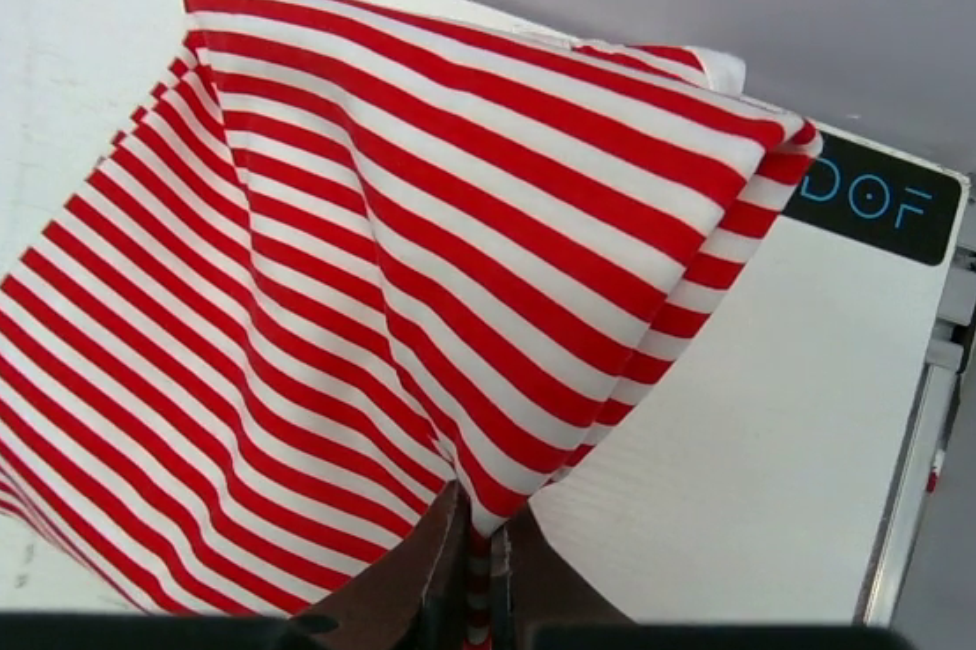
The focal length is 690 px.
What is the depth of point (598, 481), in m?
0.239
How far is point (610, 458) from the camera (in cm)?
23.9
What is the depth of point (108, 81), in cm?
22.9
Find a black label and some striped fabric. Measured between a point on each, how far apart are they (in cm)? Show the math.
Black label: pixel (887, 201), depth ≈ 24.9 cm
Striped fabric: pixel (384, 254), depth ≈ 13.9 cm
Difference across the image ≈ 16.9 cm
Depth difference = 24.9 − 13.9 = 11.0 cm
Distance = √(difference across the image² + depth difference²) = √(16.9² + 11.0²) = 20.2 cm
